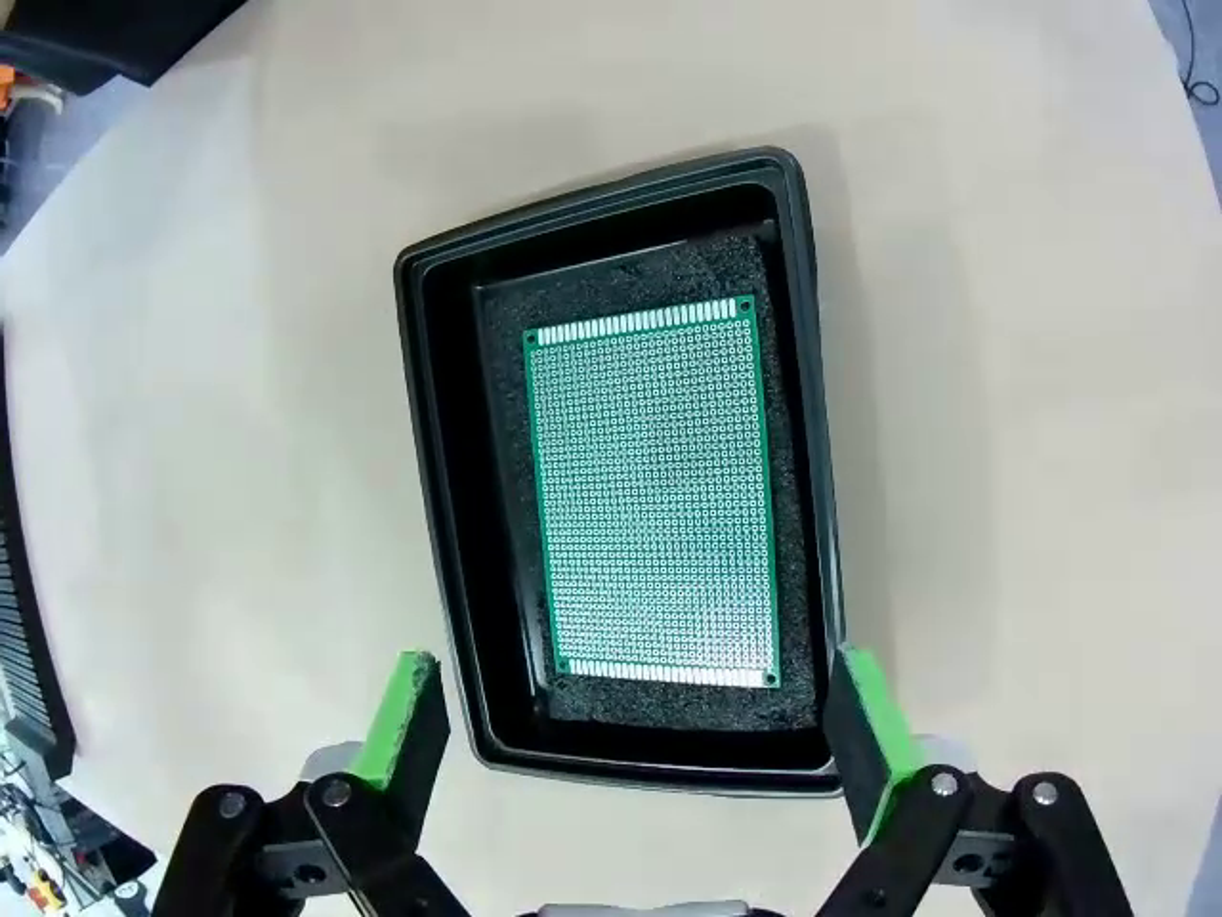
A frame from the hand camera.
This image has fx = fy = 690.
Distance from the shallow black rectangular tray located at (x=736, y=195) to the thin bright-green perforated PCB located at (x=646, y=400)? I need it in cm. About 7.2 centimeters.
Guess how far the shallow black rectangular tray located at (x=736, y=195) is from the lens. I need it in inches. Estimated at 7.3 inches.
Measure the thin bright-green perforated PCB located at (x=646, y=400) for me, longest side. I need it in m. Probably 0.125 meters.
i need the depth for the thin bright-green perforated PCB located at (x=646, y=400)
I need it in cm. Estimated at 22.3 centimeters.
